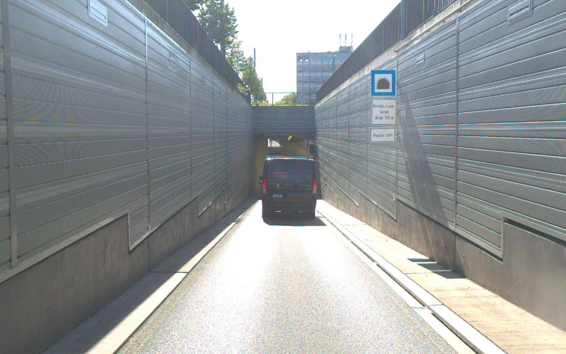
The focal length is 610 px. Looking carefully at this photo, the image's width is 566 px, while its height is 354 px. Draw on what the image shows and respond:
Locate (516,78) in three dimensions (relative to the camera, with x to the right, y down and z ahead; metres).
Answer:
(2.79, -1.12, 7.28)

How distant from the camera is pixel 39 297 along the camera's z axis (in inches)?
204

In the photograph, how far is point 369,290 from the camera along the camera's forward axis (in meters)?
8.46

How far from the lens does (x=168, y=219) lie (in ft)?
37.2

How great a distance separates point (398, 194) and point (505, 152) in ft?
22.6

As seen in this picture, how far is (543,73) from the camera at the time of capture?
21.5 feet

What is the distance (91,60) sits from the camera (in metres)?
6.55

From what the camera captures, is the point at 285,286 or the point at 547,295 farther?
the point at 285,286

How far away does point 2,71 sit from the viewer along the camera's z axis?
14.7 ft

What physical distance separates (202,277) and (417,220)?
201 inches

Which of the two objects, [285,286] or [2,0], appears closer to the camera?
[2,0]

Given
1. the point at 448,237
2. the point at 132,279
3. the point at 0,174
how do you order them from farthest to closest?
the point at 448,237 → the point at 132,279 → the point at 0,174

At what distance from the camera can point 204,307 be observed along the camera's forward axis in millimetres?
7332

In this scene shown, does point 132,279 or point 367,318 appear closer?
point 367,318

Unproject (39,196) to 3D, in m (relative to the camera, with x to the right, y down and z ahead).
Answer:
(-2.04, 0.16, 5.17)

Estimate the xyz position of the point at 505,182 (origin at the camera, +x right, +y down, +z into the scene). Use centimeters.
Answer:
(278, 6, 764)

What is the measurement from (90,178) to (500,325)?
4519 millimetres

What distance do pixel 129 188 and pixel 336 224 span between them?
1264 centimetres

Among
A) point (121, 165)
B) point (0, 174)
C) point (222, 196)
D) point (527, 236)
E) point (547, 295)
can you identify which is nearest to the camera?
point (0, 174)

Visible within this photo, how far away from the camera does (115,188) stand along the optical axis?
24.7 feet

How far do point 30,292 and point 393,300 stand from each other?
4458 millimetres

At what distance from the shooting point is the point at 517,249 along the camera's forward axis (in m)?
7.35

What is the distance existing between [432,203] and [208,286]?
4.73m
